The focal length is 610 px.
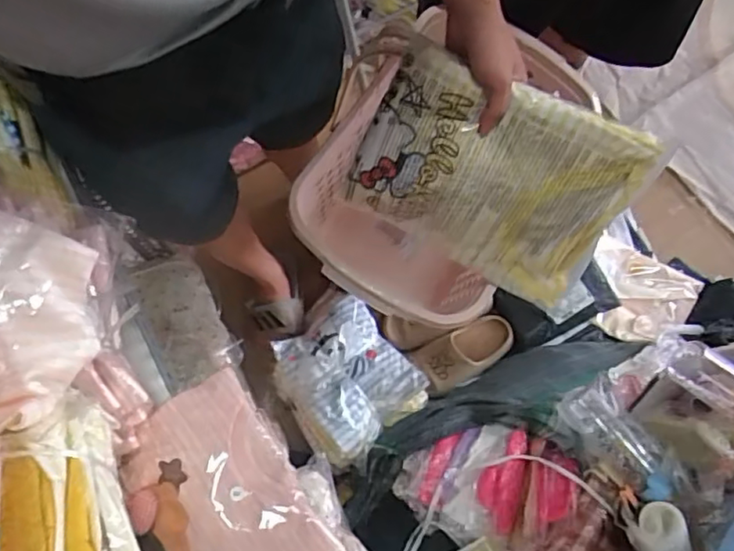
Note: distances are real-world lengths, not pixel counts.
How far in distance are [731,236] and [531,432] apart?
794 mm

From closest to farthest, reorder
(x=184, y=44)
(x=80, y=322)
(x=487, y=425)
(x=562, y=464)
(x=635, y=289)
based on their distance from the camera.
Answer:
(x=80, y=322), (x=184, y=44), (x=562, y=464), (x=487, y=425), (x=635, y=289)

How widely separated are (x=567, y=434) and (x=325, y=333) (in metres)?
0.483

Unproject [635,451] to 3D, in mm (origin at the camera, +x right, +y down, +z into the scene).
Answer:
(446, 292, 1015)

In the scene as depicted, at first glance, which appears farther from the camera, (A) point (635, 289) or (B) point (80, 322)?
(A) point (635, 289)

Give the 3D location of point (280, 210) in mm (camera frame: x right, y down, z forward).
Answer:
(-195, -148, 1383)

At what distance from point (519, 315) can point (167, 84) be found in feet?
3.128

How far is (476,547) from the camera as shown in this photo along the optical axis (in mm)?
996

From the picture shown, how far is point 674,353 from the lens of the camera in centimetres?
112.9

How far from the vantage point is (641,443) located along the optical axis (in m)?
1.007

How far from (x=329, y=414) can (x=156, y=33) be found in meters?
0.810

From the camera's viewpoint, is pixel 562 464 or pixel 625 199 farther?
pixel 562 464

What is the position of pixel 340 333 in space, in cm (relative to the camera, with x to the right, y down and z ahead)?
(-5.3, 11.5, 120.8)

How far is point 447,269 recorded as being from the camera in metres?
0.991

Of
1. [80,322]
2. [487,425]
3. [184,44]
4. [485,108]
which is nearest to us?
[80,322]

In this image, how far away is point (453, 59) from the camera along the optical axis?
61.3cm

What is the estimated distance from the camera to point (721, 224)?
148.7cm

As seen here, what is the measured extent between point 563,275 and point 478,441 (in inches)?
18.85

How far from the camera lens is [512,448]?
1051mm

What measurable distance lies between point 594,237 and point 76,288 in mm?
524

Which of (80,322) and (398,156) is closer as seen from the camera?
(80,322)

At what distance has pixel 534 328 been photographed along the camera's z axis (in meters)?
1.293

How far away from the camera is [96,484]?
44.2 cm
